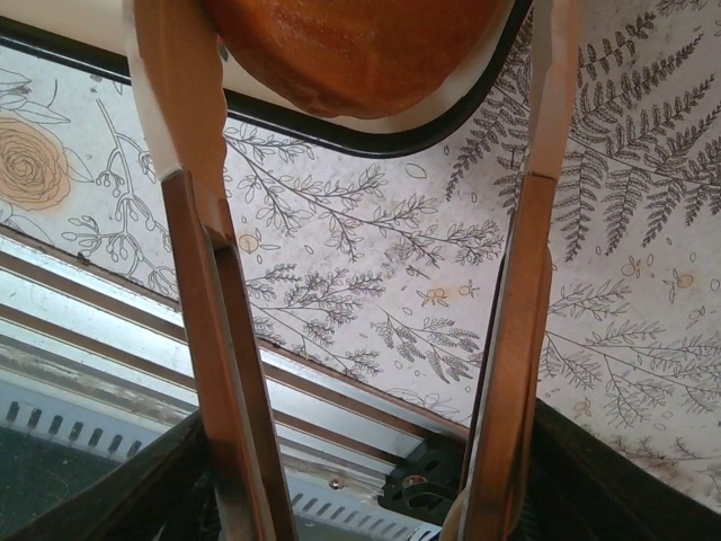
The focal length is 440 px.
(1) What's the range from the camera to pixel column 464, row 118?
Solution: It's roughly 16.4 centimeters from the lens.
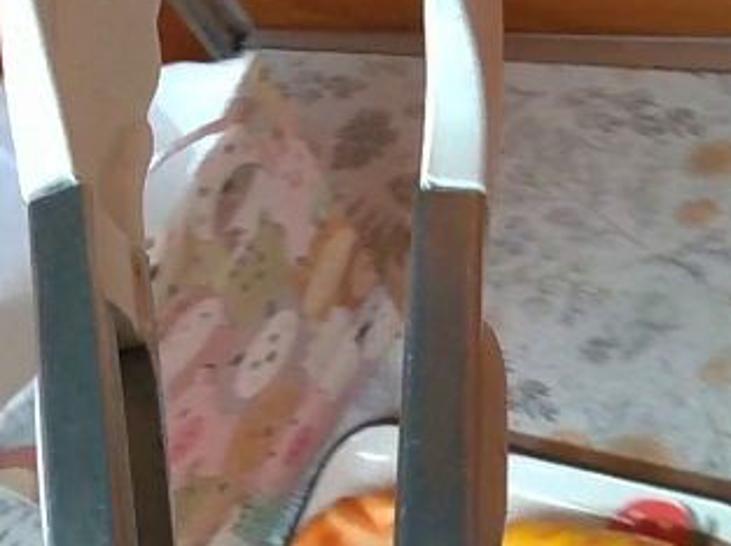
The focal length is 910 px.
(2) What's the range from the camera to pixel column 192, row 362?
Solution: It's roughly 46.8 centimeters from the lens.
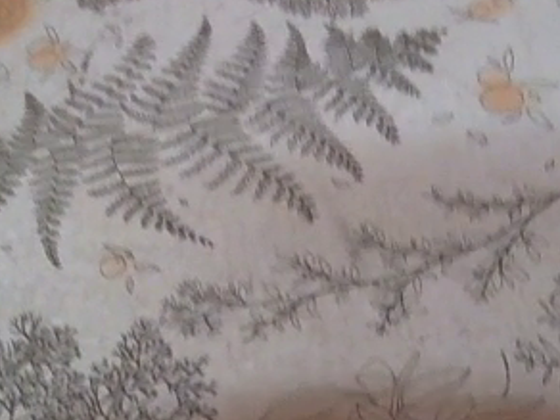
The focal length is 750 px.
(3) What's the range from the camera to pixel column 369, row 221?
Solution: It's roughly 20.4 centimeters from the lens.
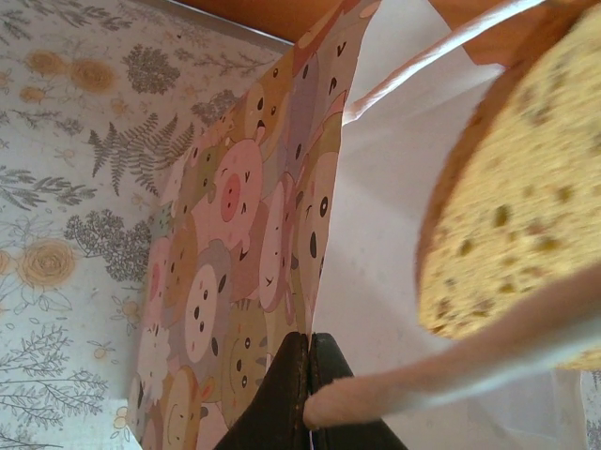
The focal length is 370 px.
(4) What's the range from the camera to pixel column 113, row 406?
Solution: It's roughly 30.0 centimeters from the lens.
